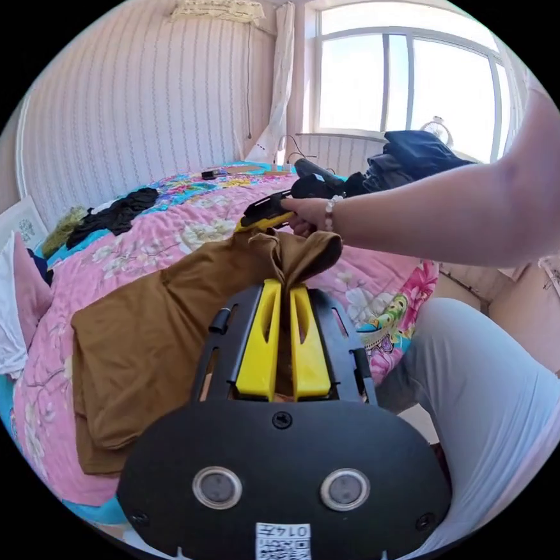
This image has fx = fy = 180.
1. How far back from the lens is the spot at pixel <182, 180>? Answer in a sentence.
I'd say 116.9 centimeters.
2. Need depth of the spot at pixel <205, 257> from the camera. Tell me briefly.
Roughly 34.7 centimeters from the viewpoint.
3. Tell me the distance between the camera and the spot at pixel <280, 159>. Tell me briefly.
192.0 centimeters.
